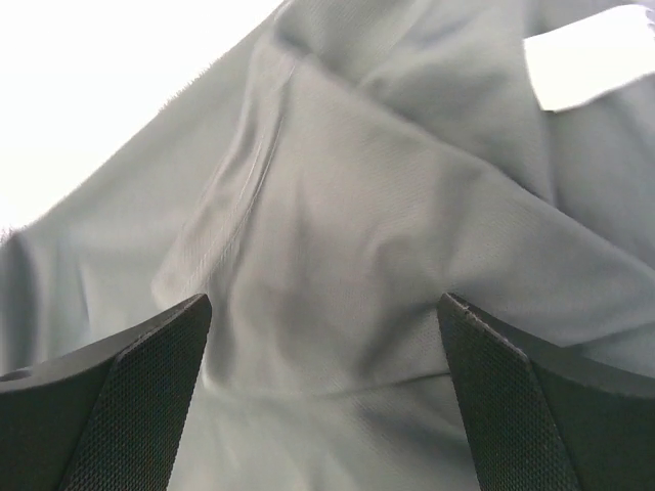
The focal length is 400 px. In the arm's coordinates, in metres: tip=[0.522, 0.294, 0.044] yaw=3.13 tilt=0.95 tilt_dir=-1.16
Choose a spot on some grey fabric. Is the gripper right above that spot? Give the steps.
Grey fabric: at (364, 164)
Spot straight below the gripper: (343, 296)
Error right in the picture ≈ 0.009 m
Error up in the picture ≈ 0.052 m
Picture right, in the arm's axes = (cos(yaw), sin(yaw)) = (cos(3.13), sin(3.13)) = (-1.000, 0.012)
Picture up, in the arm's axes = (-sin(yaw), cos(yaw)) = (-0.012, -1.000)
Move = error right × picture right + error up × picture up = 0.009 × (-1.000, 0.012) + 0.052 × (-0.012, -1.000) = (-0.010, -0.052) m
Goal = tip + move = (0.522, 0.294) + (-0.010, -0.052) = (0.512, 0.242) m
Length of the move = √((-0.010)² + (-0.052)²) = 0.053 m
Lined up (within 0.02 m)? 0.053 ≥ 0.02, so no
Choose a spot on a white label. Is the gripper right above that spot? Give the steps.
White label: at (583, 60)
Spot straight below the gripper: (343, 296)
Error right in the picture ≈ 0.082 m
Error up in the picture ≈ 0.080 m
Picture right, in the arm's axes = (cos(yaw), sin(yaw)) = (cos(3.13), sin(3.13)) = (-1.000, 0.012)
Picture up, in the arm's axes = (-sin(yaw), cos(yaw)) = (-0.012, -1.000)
Move = error right × picture right + error up × picture up = 0.082 × (-1.000, 0.012) + 0.080 × (-0.012, -1.000) = (-0.083, -0.079) m
Goal = tip + move = (0.522, 0.294) + (-0.083, -0.079) = (0.439, 0.215) m
Length of the move = √((-0.083)² + (-0.079)²) = 0.115 m
Lined up (within 0.02 m)? 0.115 ≥ 0.02, so no
